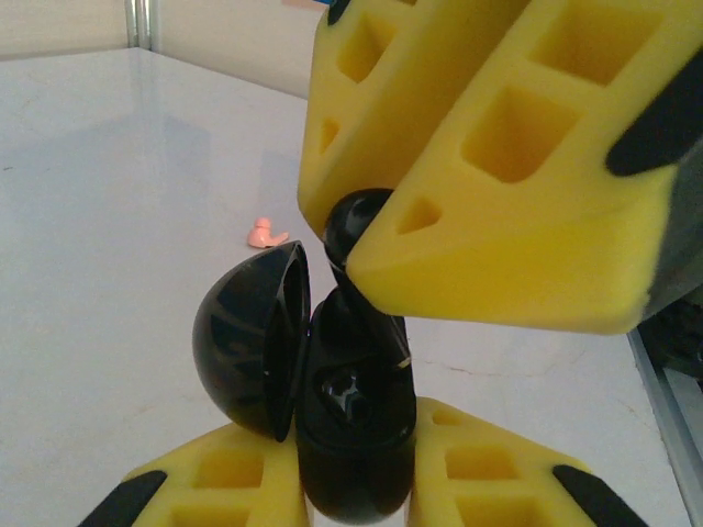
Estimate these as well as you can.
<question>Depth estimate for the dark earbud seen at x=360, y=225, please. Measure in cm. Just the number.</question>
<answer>6.3</answer>
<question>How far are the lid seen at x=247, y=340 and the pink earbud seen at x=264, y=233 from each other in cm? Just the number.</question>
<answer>24.4</answer>
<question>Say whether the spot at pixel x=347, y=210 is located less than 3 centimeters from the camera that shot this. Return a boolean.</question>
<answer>false</answer>
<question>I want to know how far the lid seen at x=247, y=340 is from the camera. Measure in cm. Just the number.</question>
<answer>6.8</answer>
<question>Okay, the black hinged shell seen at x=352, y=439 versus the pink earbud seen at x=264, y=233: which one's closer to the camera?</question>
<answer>black hinged shell</answer>
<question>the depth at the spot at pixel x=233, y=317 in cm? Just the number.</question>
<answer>7.1</answer>
